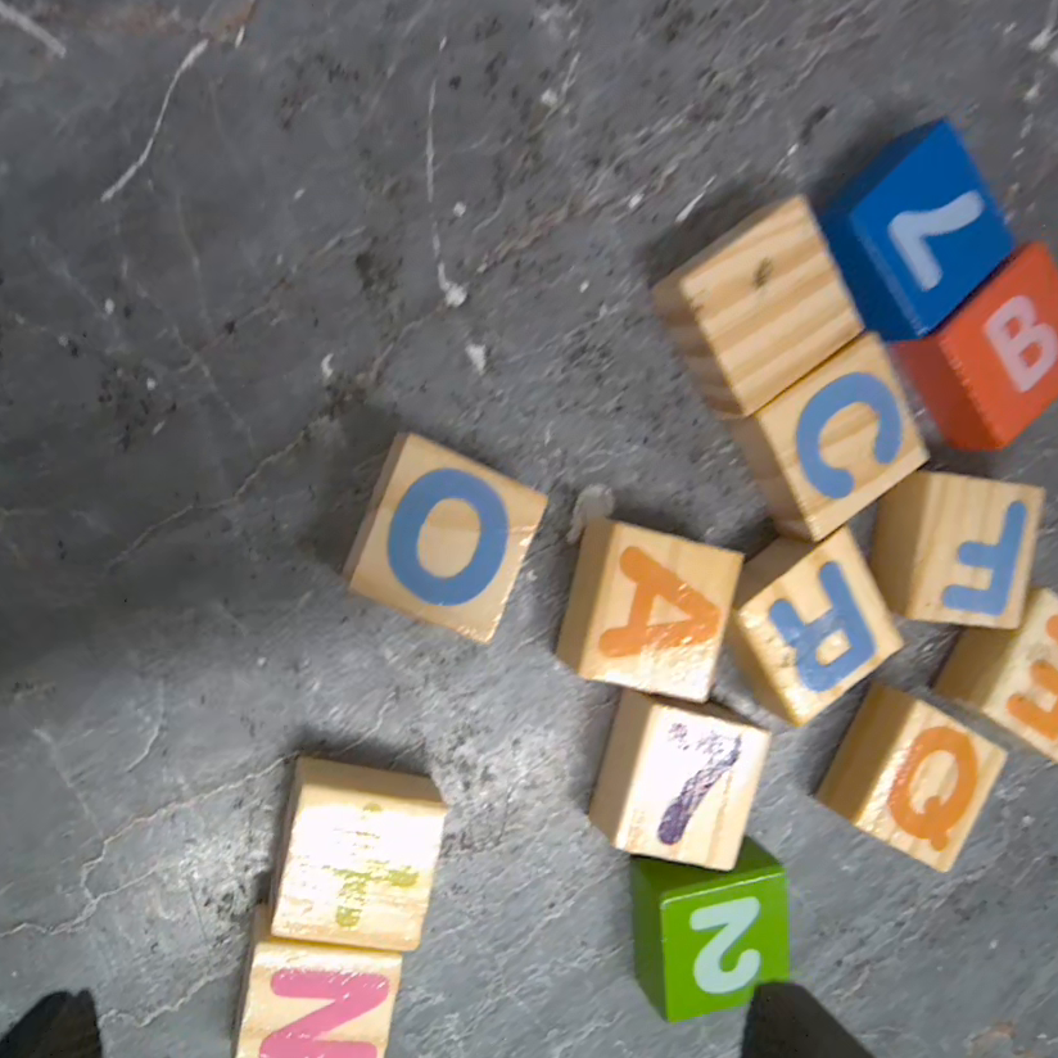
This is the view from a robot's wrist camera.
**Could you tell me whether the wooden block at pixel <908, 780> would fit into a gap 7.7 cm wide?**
Yep.

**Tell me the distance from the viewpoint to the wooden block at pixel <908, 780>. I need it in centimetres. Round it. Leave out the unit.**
19

